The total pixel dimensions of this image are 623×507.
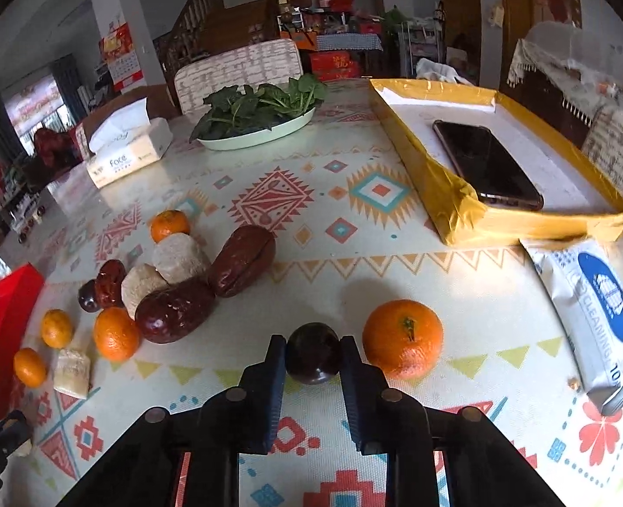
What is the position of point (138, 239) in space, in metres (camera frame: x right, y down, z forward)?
(-0.166, -0.016, 0.220)

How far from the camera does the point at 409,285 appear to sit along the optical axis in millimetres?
147

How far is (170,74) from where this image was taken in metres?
2.243

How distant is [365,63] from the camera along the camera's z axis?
2.471 meters

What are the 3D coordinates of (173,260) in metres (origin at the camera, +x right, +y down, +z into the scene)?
(-0.083, 0.003, 0.146)

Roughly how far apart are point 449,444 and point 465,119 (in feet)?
1.287

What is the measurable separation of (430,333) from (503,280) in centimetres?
8.5

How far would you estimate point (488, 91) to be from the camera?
1.010ft

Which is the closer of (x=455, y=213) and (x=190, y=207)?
(x=455, y=213)

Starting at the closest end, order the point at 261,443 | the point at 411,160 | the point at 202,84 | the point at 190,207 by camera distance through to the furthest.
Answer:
the point at 261,443 → the point at 411,160 → the point at 190,207 → the point at 202,84

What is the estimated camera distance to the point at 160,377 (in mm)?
127

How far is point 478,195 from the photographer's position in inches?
6.85

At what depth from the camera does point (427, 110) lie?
0.323 m

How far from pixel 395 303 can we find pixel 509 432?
0.091 metres

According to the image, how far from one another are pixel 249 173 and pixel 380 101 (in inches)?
6.67

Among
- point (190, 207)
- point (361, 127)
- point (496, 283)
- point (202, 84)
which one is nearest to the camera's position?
point (496, 283)

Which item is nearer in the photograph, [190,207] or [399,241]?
[399,241]

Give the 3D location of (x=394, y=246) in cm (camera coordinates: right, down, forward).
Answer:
(5.4, -0.5, 16.8)

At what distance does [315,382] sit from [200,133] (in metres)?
0.329

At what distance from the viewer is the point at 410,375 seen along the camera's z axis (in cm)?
9.5

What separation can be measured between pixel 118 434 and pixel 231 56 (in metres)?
0.908

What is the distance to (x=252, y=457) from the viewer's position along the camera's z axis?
3.74 inches

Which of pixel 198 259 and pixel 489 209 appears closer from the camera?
pixel 489 209
